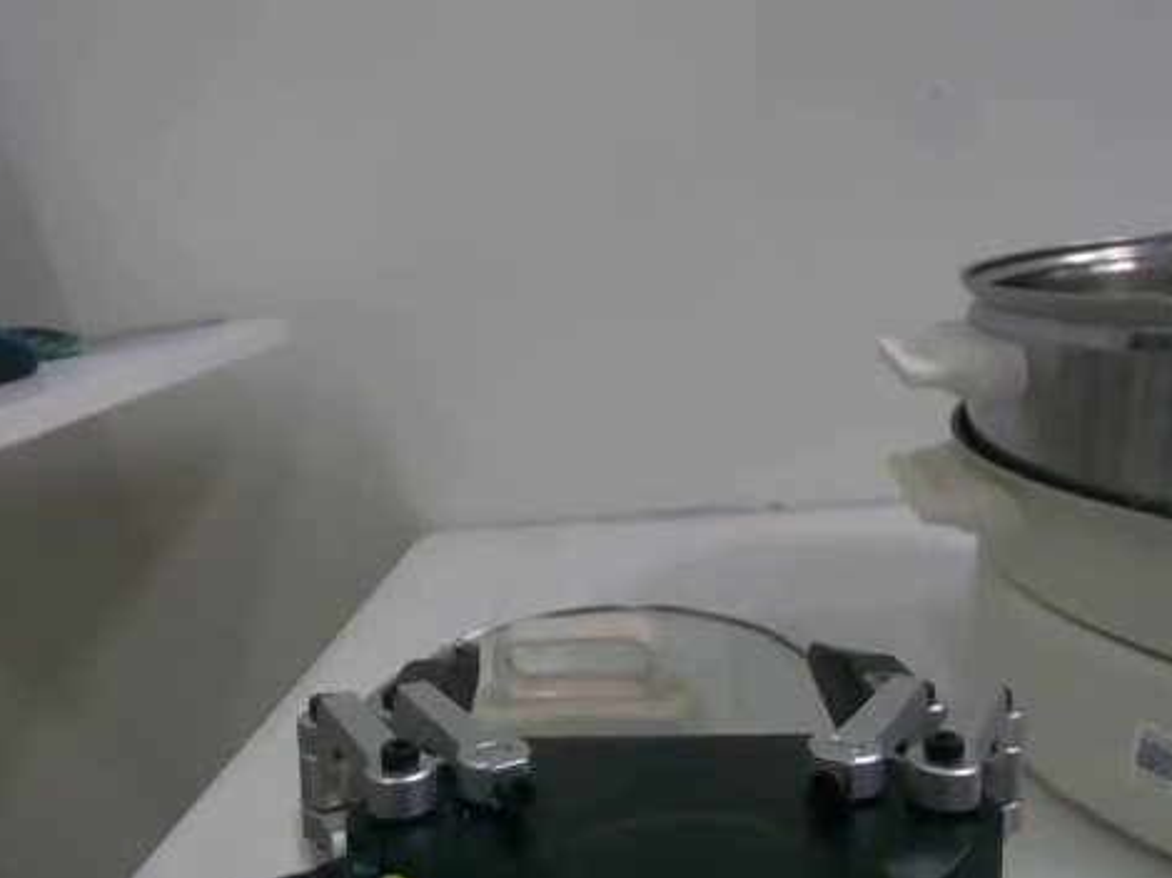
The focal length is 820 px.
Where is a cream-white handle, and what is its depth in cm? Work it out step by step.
Location: (958, 362)
Edge pixels: (883, 361), (1026, 361)
Apparent size = 1026 - 883 = 143 px
Physical size: about 5.6 cm
Distance = focal length * physical size / apparent size = 820 * 5.6 / 143 = 32.1 cm
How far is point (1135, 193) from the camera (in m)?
0.614
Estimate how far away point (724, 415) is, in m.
0.702
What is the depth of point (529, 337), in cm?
69.9
